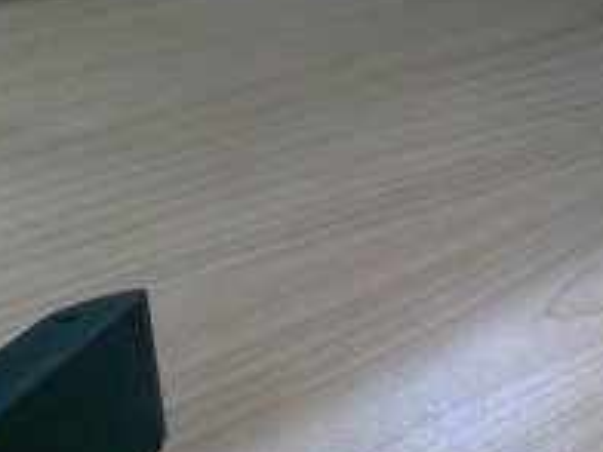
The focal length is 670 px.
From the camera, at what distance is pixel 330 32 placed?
0.22 m

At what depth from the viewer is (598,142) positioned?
176mm

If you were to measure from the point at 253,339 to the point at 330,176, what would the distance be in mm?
52

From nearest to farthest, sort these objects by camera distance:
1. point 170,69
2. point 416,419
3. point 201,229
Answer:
point 416,419
point 201,229
point 170,69

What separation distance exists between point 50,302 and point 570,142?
13.2 centimetres

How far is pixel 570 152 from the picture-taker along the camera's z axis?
172 mm

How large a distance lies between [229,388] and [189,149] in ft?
0.24

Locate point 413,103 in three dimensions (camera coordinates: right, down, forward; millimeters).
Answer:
(32, -35, 191)

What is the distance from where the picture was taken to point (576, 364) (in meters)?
0.12

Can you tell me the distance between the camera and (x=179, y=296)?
137 mm

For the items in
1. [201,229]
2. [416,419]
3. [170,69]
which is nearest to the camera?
[416,419]

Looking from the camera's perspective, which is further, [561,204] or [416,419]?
[561,204]

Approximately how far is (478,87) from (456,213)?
60mm

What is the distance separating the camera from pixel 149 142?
0.18 meters

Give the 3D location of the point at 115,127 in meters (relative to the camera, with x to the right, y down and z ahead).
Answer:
(-0.046, -0.025, 0.181)

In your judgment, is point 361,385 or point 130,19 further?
point 130,19

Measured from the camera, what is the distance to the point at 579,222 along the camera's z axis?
0.495 feet

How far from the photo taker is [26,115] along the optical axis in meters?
0.18

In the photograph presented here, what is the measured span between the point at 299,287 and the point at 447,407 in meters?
0.04

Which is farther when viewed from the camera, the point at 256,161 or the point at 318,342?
the point at 256,161

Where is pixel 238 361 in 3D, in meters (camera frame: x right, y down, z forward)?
(-0.011, 0.025, 0.124)

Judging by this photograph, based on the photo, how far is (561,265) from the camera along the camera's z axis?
14.0 cm

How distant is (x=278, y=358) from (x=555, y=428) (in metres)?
0.05
